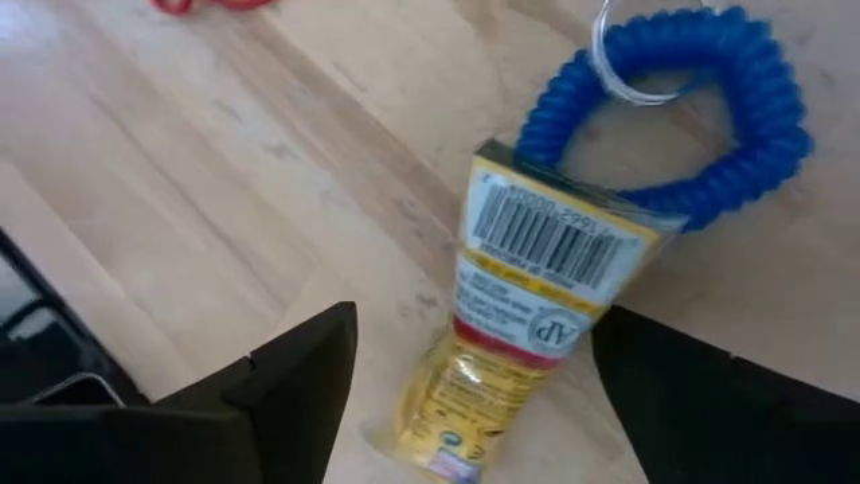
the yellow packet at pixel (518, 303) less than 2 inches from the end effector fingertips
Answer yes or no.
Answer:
Yes.
